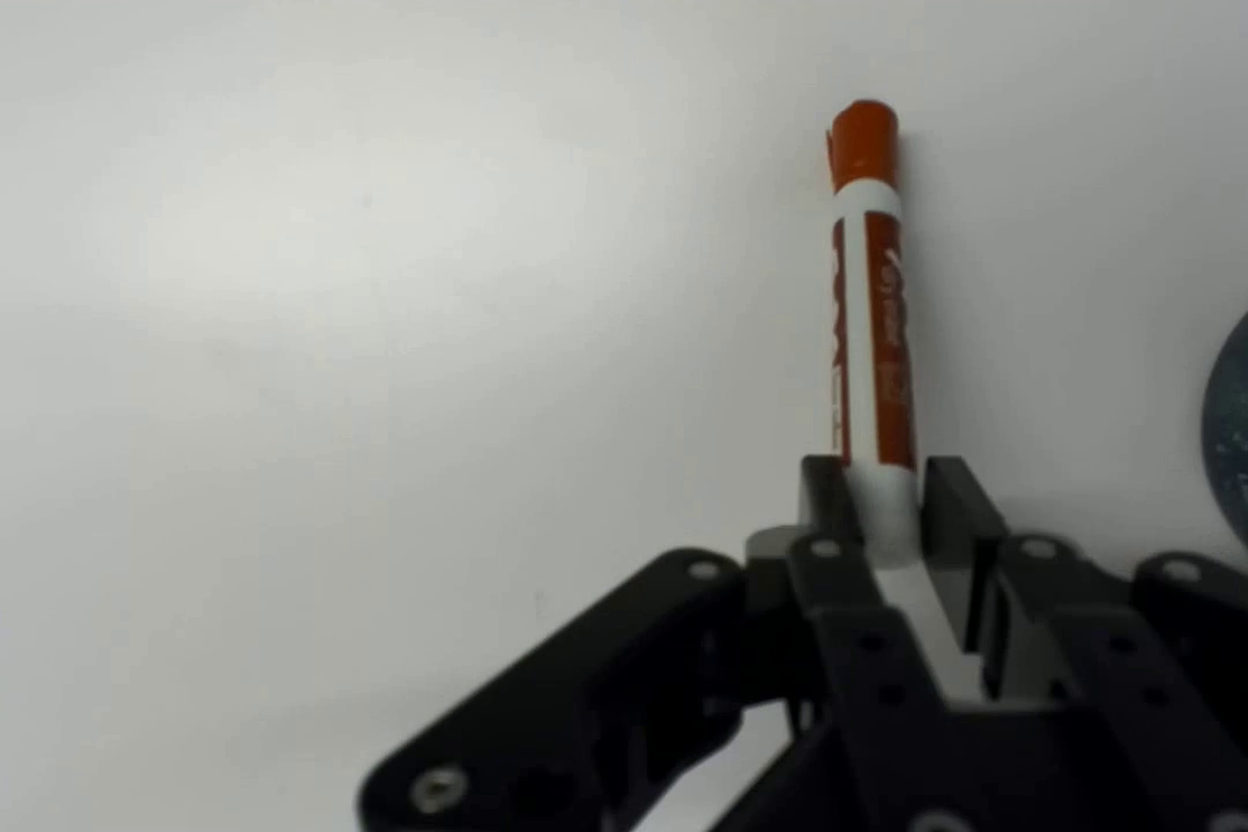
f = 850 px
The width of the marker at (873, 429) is 16 mm.
